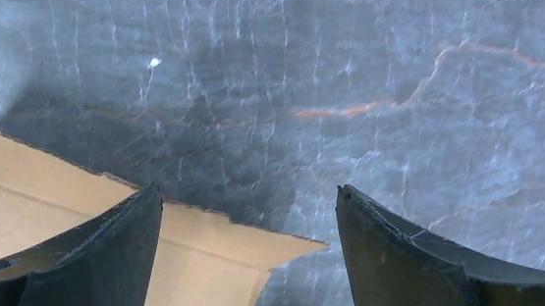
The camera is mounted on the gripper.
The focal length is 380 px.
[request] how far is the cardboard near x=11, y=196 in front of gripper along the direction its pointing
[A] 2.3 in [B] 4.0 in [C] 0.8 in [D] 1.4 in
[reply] [C]
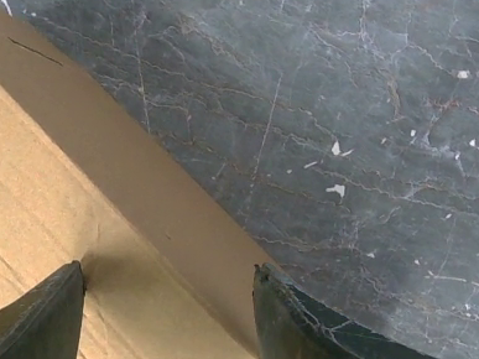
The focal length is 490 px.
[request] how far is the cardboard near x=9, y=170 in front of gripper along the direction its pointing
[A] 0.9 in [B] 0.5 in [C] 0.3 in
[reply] [A]
